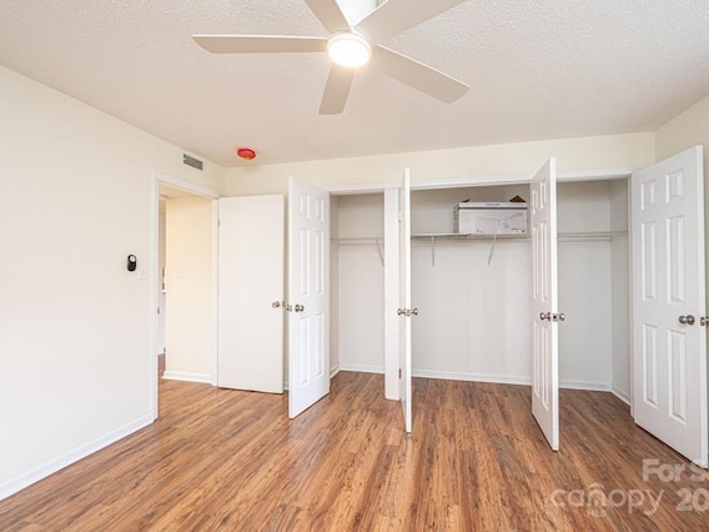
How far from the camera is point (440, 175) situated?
322cm

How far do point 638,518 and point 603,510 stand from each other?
5.9 inches

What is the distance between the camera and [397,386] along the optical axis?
3282 millimetres

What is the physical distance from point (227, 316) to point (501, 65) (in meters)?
3.32

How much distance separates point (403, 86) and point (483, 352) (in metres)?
2.92

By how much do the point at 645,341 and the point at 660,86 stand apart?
1832mm

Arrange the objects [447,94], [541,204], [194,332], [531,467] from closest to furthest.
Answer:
[447,94] < [531,467] < [541,204] < [194,332]

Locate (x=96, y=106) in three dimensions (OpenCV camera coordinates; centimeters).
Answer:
(-185, -115, 248)

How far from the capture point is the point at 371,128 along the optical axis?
8.99ft

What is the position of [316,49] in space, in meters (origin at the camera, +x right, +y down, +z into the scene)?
(-0.15, -0.88, 1.34)

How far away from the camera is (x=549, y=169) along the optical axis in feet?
7.42

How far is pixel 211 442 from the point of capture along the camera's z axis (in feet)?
8.36

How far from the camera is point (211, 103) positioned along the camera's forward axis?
2.39 metres

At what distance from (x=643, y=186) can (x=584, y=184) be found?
3.11 ft

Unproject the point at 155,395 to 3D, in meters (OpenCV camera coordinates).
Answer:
(-1.72, 1.12, 2.96)

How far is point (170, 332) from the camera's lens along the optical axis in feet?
13.2

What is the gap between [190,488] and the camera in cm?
201

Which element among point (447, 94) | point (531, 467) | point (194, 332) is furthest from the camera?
point (194, 332)

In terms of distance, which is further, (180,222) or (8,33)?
(180,222)

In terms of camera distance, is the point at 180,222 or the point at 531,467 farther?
the point at 180,222

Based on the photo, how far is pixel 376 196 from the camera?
406 centimetres

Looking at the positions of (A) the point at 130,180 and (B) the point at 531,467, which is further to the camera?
(A) the point at 130,180

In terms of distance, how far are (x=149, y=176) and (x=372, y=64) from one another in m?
2.36
